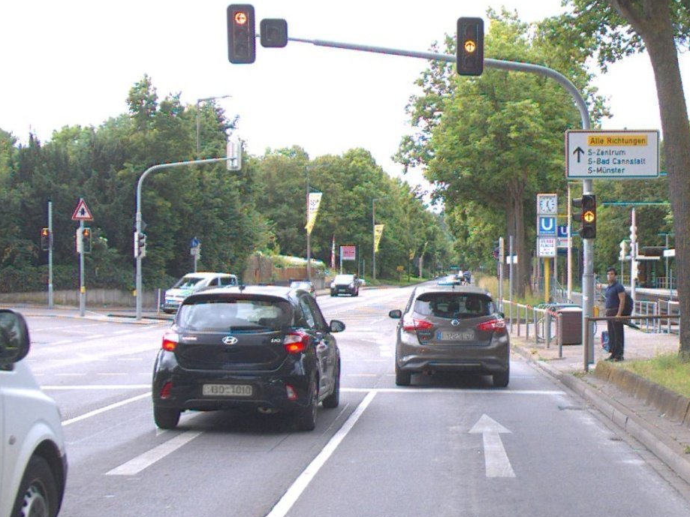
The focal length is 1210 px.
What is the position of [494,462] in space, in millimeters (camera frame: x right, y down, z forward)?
(1300, 1699, 10500)

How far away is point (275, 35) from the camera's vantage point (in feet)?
75.2

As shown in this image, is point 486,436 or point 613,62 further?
point 613,62

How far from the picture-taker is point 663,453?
35.6ft

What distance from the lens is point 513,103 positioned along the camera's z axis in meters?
50.6

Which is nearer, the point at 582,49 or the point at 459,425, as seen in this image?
the point at 459,425

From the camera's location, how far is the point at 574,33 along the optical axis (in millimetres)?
22122

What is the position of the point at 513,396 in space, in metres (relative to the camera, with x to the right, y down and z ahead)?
(2.38, 1.87, 17.04)

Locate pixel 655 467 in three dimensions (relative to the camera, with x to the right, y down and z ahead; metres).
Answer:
(2.66, 1.72, 10.18)

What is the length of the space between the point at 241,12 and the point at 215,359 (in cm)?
1150

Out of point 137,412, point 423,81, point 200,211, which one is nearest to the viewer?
point 137,412

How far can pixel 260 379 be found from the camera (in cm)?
1267

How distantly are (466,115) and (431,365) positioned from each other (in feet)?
114

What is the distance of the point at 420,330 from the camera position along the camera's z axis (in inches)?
692

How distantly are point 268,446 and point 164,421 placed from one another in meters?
1.58

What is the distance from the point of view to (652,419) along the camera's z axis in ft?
41.7

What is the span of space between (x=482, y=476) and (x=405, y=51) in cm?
1444

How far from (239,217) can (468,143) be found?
968 inches

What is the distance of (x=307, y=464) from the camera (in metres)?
10.6

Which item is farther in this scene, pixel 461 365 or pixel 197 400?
pixel 461 365

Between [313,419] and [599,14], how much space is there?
11.4 m

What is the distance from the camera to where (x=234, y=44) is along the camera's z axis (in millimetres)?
23014

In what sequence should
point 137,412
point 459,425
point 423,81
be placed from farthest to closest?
point 423,81
point 137,412
point 459,425
